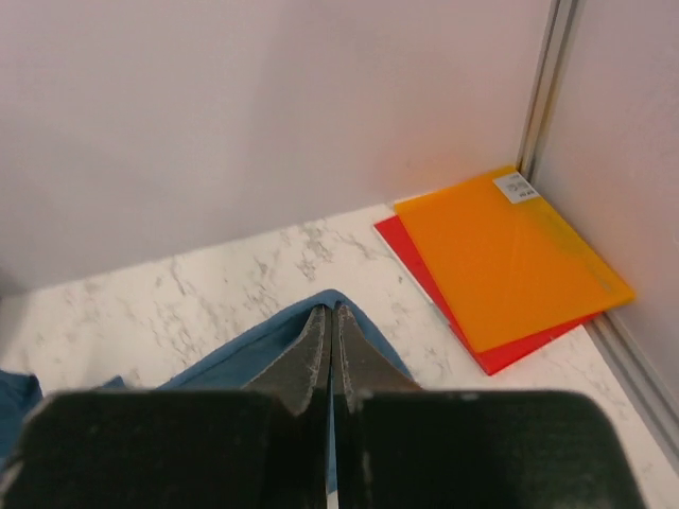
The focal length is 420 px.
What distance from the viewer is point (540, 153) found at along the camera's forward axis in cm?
71.4

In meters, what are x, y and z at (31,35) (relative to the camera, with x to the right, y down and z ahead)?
(-0.356, -0.256, 0.478)

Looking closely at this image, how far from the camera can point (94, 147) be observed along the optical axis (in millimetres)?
596

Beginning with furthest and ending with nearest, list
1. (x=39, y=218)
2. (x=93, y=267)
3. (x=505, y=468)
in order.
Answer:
(x=93, y=267), (x=39, y=218), (x=505, y=468)

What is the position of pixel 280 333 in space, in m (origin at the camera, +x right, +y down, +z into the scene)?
(-0.021, 0.029, 0.156)

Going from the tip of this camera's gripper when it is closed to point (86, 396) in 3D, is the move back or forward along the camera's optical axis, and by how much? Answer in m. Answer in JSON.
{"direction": "back", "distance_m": 0.115}

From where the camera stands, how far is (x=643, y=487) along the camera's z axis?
1.494 ft

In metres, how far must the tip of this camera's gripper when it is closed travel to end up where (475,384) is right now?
0.47

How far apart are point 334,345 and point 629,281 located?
24.51 inches

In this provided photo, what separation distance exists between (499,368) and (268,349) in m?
0.47

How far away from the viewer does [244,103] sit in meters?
0.59

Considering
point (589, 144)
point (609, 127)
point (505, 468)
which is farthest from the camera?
point (589, 144)

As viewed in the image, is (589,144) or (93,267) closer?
(589,144)

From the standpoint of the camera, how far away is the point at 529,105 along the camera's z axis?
0.67 m

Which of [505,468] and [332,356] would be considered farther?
[332,356]

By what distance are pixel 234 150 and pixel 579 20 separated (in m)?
0.51

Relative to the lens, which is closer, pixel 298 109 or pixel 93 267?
pixel 298 109

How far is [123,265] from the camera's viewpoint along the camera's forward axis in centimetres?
78.9

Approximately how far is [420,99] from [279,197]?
28.5 cm

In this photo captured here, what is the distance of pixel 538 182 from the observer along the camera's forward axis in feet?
2.45

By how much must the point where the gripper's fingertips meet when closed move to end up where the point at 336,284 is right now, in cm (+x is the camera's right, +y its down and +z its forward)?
(0.1, 2.8, 54.1)

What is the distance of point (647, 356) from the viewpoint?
0.56m

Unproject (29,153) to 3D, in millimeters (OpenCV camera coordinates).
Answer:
(-439, -146, 584)

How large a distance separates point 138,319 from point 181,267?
0.390 feet

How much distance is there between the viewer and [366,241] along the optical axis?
28.93 inches

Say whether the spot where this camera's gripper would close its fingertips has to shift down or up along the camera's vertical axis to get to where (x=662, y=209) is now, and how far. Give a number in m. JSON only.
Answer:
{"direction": "up", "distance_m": 0.076}

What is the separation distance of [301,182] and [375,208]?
152mm
